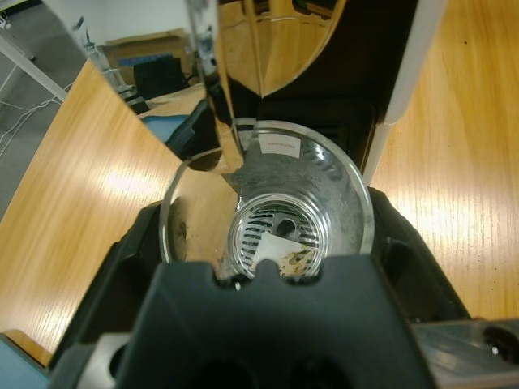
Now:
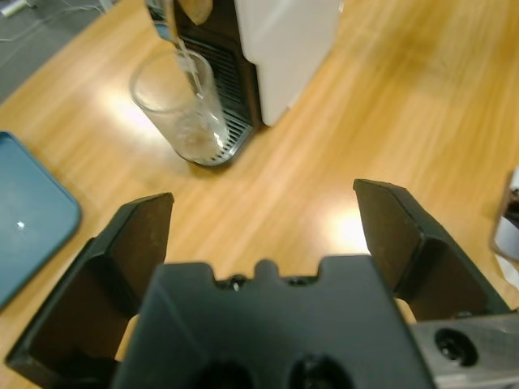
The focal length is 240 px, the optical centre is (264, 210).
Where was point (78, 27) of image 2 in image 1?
[43, 126]
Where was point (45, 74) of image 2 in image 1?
[13, 221]
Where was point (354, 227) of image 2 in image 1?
out of view
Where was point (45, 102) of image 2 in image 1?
[24, 264]
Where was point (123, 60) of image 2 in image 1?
[105, 166]
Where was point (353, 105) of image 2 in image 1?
[471, 107]
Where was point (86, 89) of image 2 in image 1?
[71, 226]
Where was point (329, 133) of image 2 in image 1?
[465, 164]
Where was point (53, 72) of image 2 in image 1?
[21, 216]
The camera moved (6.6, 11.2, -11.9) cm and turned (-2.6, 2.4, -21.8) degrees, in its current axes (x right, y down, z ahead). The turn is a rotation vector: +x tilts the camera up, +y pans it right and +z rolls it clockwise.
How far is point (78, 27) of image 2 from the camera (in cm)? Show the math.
In image 1: (43, 126)
Lens distortion: too large to triangulate
Estimated depth ≈ 168.6 cm
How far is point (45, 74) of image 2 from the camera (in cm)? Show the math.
In image 1: (13, 221)
Lens distortion: too large to triangulate
Estimated depth ≈ 39.0 cm
